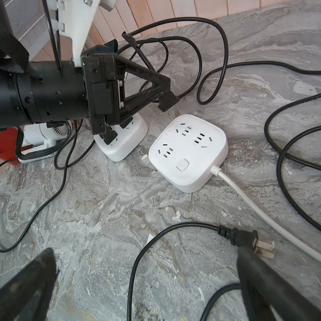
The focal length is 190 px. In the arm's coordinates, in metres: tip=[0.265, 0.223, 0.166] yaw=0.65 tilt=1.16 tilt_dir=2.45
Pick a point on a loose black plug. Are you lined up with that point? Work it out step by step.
Loose black plug: pixel (243, 239)
Going straight down, the gripper lands at: (212, 282)
Error right in the image ~ 0.043 m
Error up in the image ~ 0.032 m
Image right, in the arm's axes = (cos(yaw), sin(yaw)) = (cos(0.65), sin(0.65)) = (0.796, 0.605)
Image up, in the arm's axes = (-sin(yaw), cos(yaw)) = (-0.605, 0.796)
Move = error right * image right + error up * image up = 0.043 * (0.796, 0.605) + 0.032 * (-0.605, 0.796) = (0.015, 0.051) m
New position = tip + move = (0.265, 0.223) + (0.015, 0.051) = (0.280, 0.274) m
Length of the move = sqrt(0.015**2 + 0.051**2) = 0.053 m
Lined up (within 0.02 m)? 0.053 >= 0.02, so no
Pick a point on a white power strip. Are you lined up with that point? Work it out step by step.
White power strip: pixel (188, 152)
Going straight down, the gripper lands at: (212, 282)
Error right in the image ~ 0.002 m
Error up in the image ~ 0.143 m
Image right, in the arm's axes = (cos(yaw), sin(yaw)) = (cos(0.65), sin(0.65)) = (0.796, 0.605)
Image up, in the arm's axes = (-sin(yaw), cos(yaw)) = (-0.605, 0.796)
Move = error right * image right + error up * image up = 0.002 * (0.796, 0.605) + 0.143 * (-0.605, 0.796) = (-0.085, 0.115) m
New position = tip + move = (0.265, 0.223) + (-0.085, 0.115) = (0.180, 0.338) m
Length of the move = sqrt((-0.085)**2 + 0.115**2) = 0.143 m
Lined up (within 0.02 m)? 0.143 >= 0.02, so no
